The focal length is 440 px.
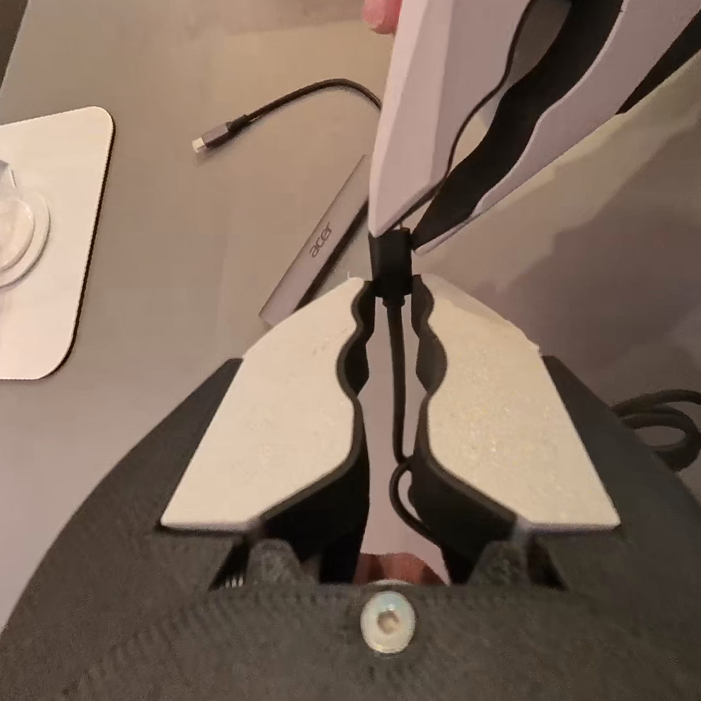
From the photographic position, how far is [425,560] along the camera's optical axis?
230 millimetres

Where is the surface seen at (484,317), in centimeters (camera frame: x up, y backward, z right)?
(0.8, -10.3, 3.3)

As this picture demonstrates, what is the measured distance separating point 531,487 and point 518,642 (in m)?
0.02

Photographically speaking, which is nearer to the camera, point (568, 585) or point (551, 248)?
point (568, 585)

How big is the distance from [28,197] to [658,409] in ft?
1.53

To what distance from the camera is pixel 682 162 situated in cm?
20.7

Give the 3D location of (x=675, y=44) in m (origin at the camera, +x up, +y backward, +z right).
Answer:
(0.075, -0.095, 0.080)

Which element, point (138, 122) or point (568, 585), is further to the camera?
point (138, 122)

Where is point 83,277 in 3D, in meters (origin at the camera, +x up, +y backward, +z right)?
(0.057, -0.347, -0.195)

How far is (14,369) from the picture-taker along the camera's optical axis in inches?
14.01

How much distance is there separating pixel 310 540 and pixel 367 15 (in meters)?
0.12

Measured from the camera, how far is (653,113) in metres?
0.21

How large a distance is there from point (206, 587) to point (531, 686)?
0.04m

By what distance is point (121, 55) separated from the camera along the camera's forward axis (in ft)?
1.25

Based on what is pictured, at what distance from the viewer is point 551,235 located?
227 mm

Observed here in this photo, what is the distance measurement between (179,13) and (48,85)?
142 millimetres

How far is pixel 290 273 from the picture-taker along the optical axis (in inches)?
10.95

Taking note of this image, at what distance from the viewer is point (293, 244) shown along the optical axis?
28.8cm

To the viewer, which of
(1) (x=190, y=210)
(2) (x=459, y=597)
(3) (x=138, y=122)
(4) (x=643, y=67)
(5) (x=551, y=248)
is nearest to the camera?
(2) (x=459, y=597)

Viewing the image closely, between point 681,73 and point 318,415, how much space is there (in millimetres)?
279

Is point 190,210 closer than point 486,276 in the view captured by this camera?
No

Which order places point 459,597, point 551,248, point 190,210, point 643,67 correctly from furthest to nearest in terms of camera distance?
1. point 190,210
2. point 551,248
3. point 643,67
4. point 459,597

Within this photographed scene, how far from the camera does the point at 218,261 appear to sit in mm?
308
